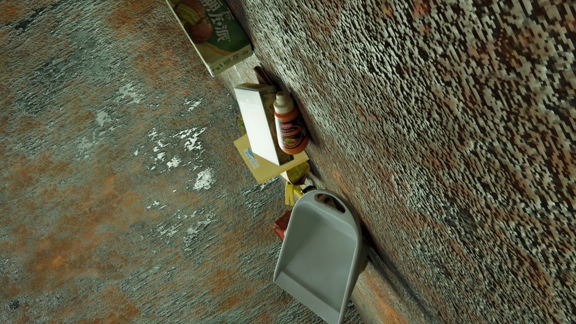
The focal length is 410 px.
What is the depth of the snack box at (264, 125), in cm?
99.8
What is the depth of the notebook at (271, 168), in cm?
111.8
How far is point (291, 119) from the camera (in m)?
0.836
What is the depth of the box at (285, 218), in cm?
111.4
